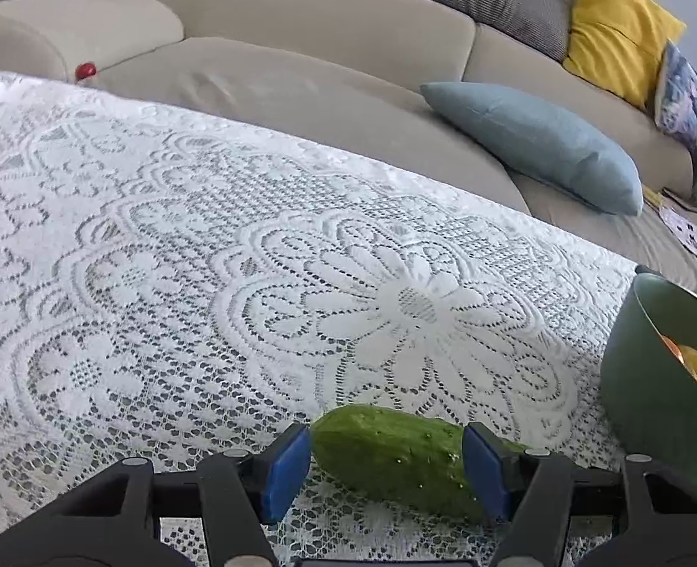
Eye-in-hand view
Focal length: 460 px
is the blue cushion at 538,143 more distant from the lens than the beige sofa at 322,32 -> No
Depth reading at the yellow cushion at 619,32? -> 113.7cm
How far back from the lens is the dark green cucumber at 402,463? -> 15.3cm
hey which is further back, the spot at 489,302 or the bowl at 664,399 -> The spot at 489,302
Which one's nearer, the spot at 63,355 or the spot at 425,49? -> The spot at 63,355
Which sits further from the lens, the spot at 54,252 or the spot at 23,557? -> The spot at 54,252
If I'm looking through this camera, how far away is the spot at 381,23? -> 109.9cm
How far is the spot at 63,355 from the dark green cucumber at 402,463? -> 15.8cm
